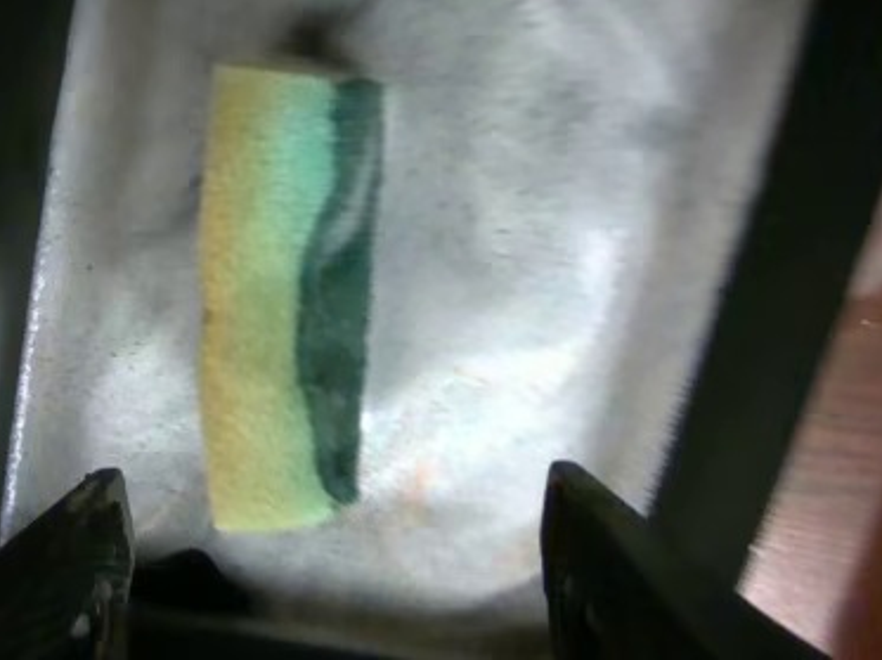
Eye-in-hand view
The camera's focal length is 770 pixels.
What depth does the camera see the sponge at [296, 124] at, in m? roughly 0.137 meters
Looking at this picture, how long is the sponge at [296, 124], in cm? roughly 9.1 centimeters
